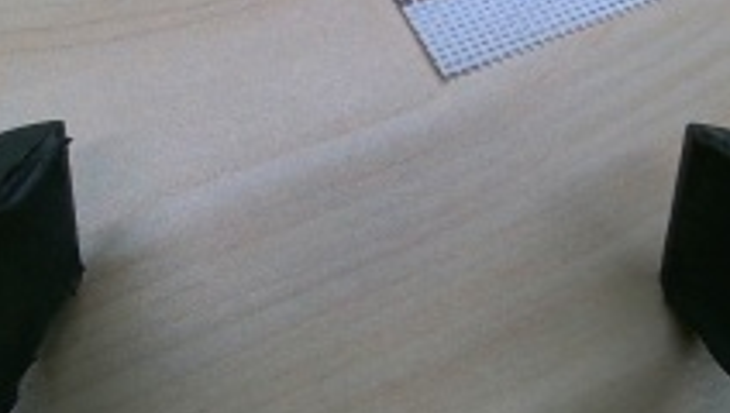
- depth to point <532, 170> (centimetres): 11.1
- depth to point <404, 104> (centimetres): 11.3
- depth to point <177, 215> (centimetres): 10.4
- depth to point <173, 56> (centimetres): 11.3
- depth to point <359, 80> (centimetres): 11.4
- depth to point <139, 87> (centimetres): 11.1
